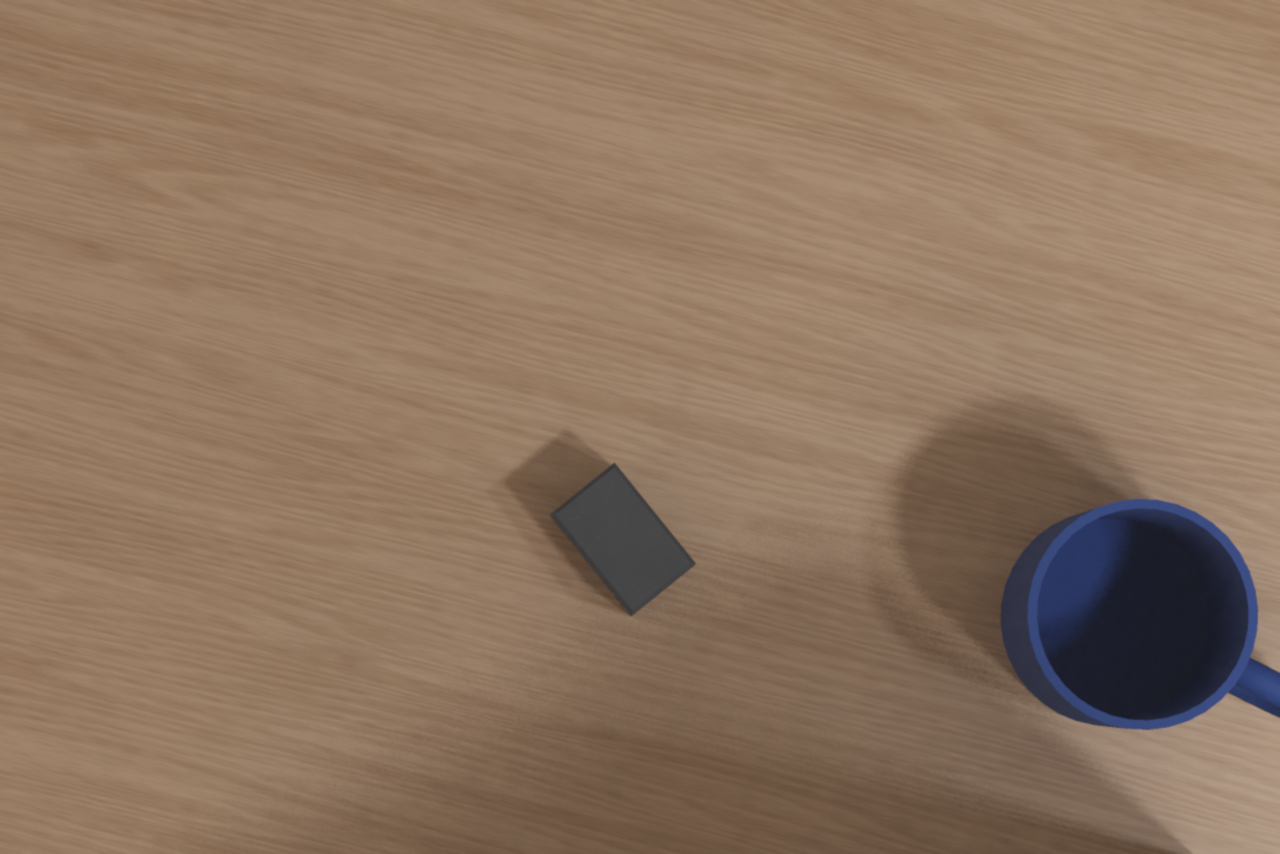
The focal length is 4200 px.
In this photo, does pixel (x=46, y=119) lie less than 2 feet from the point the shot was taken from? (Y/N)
N.
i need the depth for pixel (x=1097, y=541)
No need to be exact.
5 feet.
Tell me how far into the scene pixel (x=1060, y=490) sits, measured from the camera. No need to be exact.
The depth is 5 feet.
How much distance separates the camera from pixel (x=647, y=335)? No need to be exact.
Depth: 5 feet.
